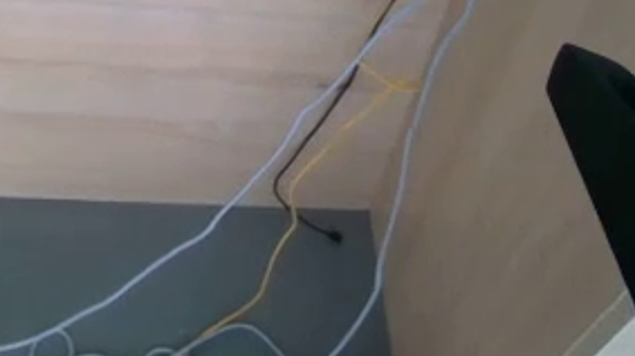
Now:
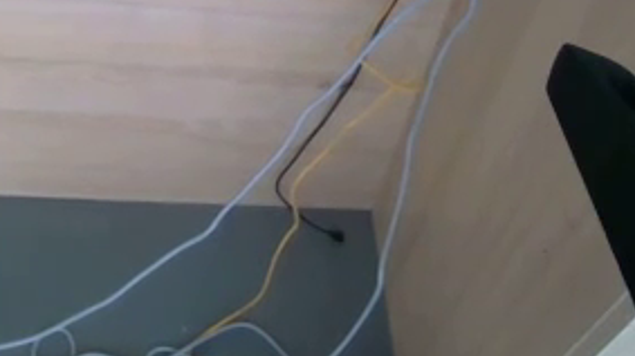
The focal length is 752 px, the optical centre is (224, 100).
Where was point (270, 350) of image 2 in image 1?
[268, 351]
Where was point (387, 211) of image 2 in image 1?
[384, 211]
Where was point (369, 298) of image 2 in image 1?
[367, 299]
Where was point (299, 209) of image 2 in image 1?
[297, 209]
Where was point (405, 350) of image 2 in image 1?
[403, 350]
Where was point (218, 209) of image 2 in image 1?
[216, 210]
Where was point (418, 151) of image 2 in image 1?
[416, 151]
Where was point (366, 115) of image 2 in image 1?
[364, 115]
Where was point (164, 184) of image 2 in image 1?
[162, 185]
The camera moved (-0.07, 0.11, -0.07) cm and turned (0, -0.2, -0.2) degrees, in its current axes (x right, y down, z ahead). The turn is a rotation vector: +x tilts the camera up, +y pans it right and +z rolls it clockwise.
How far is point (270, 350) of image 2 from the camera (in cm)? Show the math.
Match in image 1: (268, 351)
Lens distortion: small
Corrected for the turn = (268, 351) rotated by (0, 0.2, 0.2) degrees = (270, 351)
Disparity in y = 351 - 350 = 1 px, too small to triangulate
Depth by eye ≈ 109.2 cm
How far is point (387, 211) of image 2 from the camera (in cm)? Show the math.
Match in image 1: (384, 211)
Lens distortion: small
Corrected for the turn = (384, 211) rotated by (0, 0.2, 0.2) degrees = (386, 212)
Disparity in x = 386 - 387 = -1 px, too small to triangulate
Depth by eye ≈ 116.2 cm
